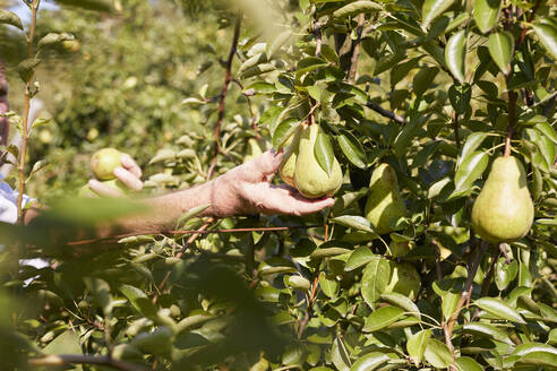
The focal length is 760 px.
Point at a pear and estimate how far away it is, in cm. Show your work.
Position in the image: (504, 203)
Edges: (497, 242), (511, 156)
Apparent span = √((511 − 497)² + (242 − 156)²) = 87 px
Real span ≈ 9.2 cm
Distance = focal length × real span / apparent span = 760 × 9.2 / 87 = 80.4 cm
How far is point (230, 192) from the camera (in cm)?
104.6
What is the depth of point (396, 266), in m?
0.97
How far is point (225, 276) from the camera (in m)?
0.55
